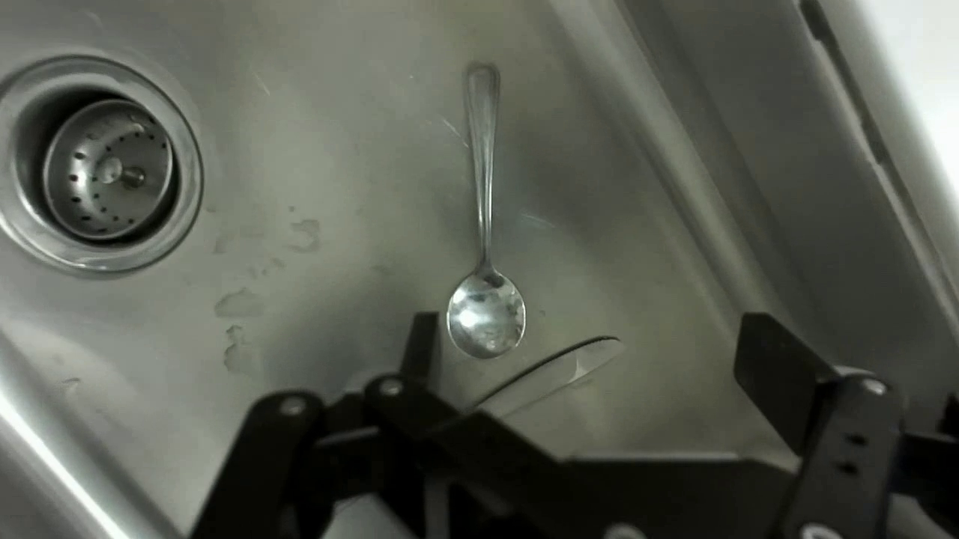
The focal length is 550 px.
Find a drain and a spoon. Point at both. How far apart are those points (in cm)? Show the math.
Drain: pixel (108, 169), depth ≈ 30.1 cm
Spoon: pixel (488, 309), depth ≈ 31.3 cm
Difference across the image ≈ 22.2 cm
Depth difference = 31.3 - 30.1 = 1.2 cm
Distance = sqrt(difference across the image^2 + depth difference^2) = sqrt(22.2^2 + 1.2^2) = 22.2 cm
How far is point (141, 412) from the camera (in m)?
0.322
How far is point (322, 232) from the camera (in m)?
0.306
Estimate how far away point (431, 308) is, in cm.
31.4
